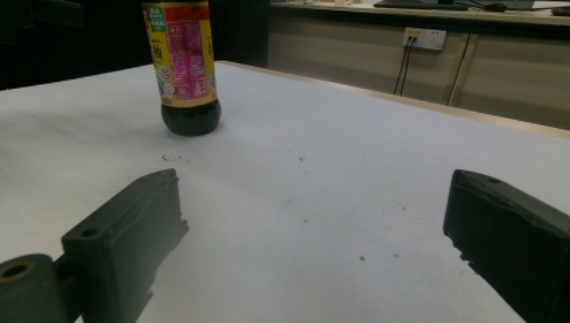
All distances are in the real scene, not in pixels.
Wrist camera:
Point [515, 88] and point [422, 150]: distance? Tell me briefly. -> Best guess: 130.8cm.
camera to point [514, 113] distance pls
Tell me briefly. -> About 129.3cm.
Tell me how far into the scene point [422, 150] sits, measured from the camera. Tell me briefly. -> Around 30.6cm.
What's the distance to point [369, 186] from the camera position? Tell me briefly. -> I'd say 24.7cm.
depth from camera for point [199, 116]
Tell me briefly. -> 31.1cm from the camera.
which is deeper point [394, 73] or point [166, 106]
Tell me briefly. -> Point [394, 73] is further.
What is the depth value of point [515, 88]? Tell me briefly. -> I'd say 125.1cm.
